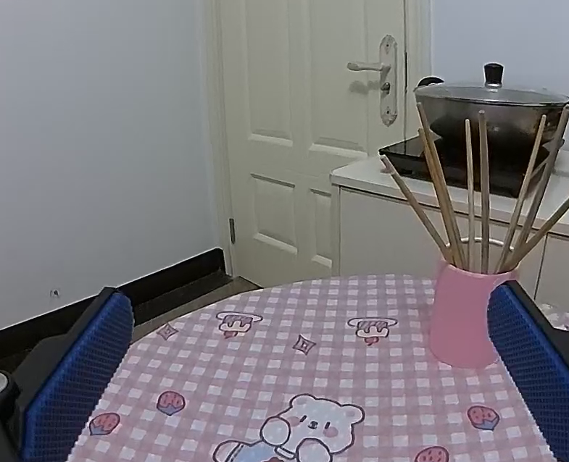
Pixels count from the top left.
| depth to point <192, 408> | 15 inches |
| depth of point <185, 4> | 62 inches |
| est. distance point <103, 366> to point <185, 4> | 70 inches |
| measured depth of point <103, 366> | 4 inches |
